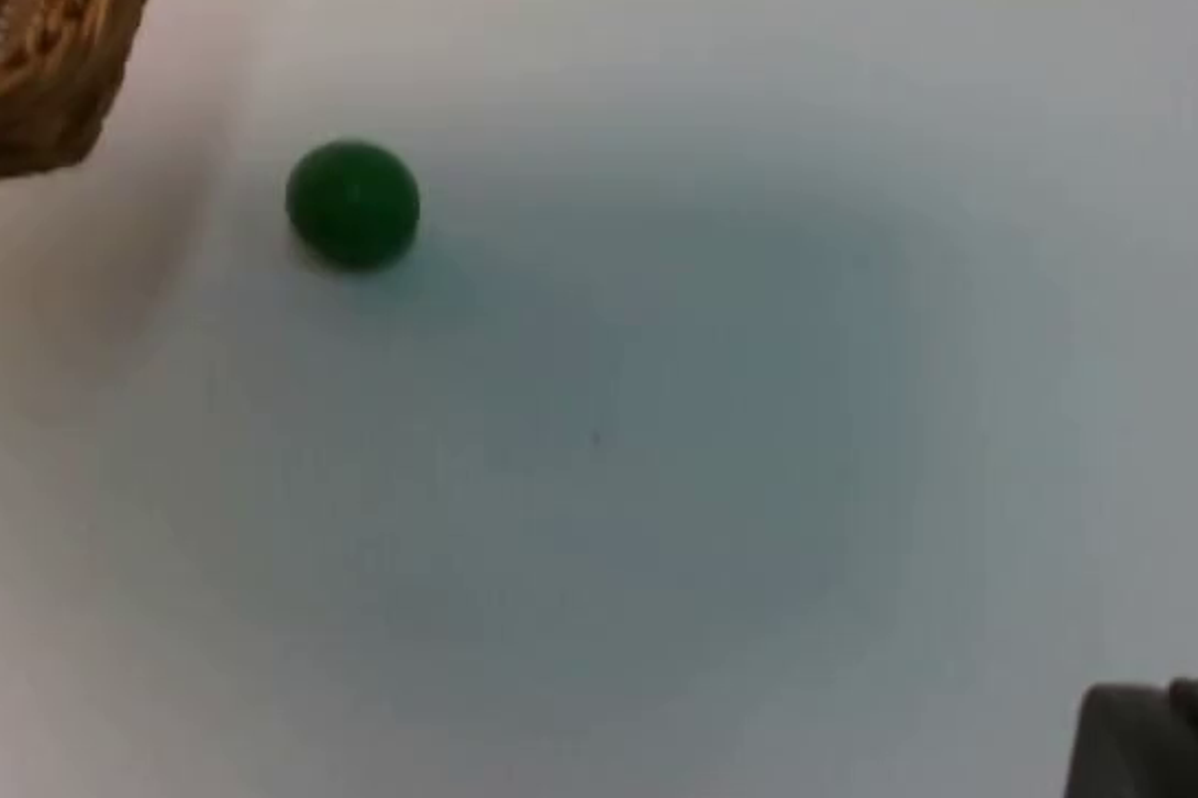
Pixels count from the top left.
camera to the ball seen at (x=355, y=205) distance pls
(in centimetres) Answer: 44.6 centimetres
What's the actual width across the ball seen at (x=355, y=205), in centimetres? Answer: 4.3 centimetres
